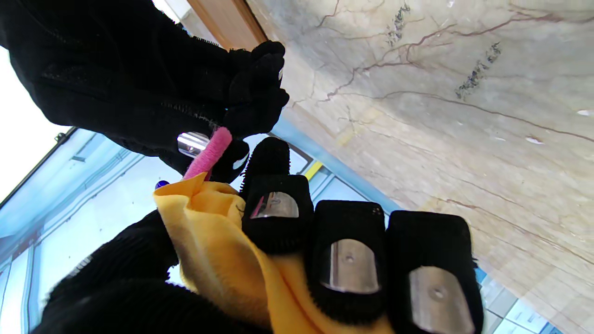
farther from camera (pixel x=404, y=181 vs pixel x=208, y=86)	Pixel x=404, y=181.
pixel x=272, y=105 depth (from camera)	0.15m.
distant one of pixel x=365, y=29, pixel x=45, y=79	Pixel x=365, y=29.
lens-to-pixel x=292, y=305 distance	0.08m.
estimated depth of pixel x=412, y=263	0.08m.
